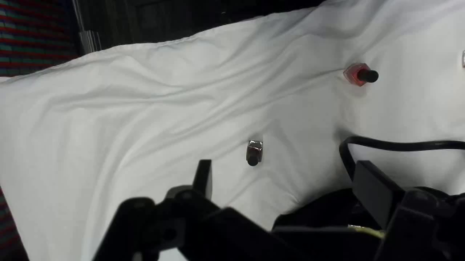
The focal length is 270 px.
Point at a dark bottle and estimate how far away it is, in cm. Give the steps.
Position in the image: (255, 150)
Opposite edges: (253, 166), (255, 140)
Apparent size = sqrt((255 - 253)^2 + (166 - 140)^2) = 26 px
Physical size ≈ 4.8 cm
Distance = focal length * physical size / apparent size = 270 * 4.8 / 26 = 49.8 cm
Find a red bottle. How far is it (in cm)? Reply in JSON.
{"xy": [355, 74], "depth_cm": 41.8}
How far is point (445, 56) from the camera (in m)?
0.419
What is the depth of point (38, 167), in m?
0.579
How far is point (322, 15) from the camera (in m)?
0.431
